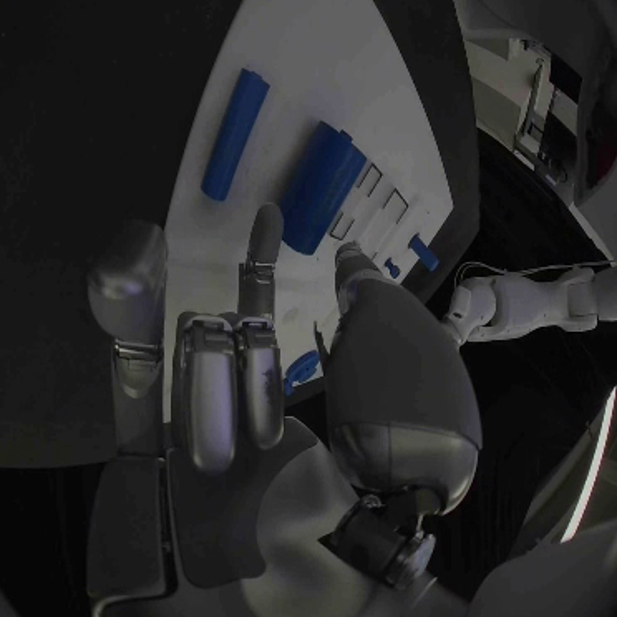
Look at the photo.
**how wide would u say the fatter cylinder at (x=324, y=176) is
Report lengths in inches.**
Close to 1.2 inches.

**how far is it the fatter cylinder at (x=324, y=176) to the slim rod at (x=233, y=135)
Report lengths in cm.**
approx 5.1 centimeters

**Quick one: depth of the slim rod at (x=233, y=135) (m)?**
About 0.089 meters from the camera.

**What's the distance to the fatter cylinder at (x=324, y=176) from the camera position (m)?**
It's about 0.113 meters away.

